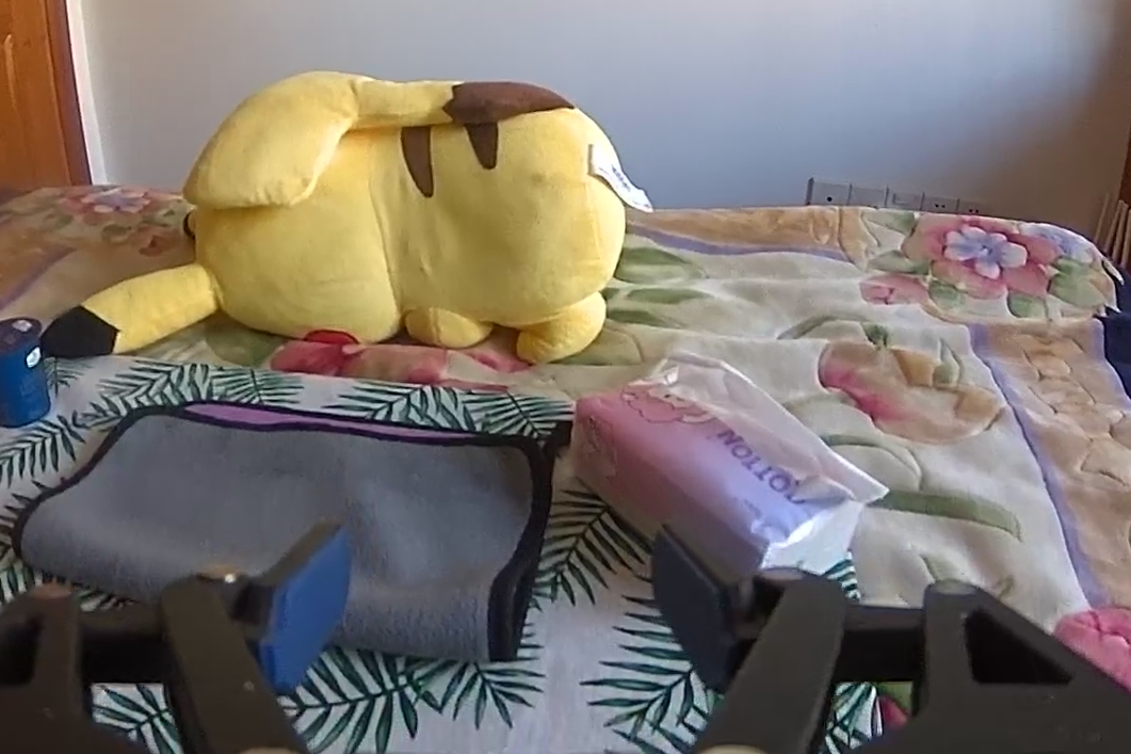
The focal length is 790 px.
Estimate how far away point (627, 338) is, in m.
0.673
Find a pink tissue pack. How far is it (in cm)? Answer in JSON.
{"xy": [693, 450], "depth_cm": 40.2}
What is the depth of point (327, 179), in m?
0.630
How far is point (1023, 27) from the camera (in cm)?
126.0
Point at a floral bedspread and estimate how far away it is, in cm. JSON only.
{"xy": [941, 349], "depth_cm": 63.6}
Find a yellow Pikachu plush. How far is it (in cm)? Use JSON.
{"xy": [368, 209], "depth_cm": 63.8}
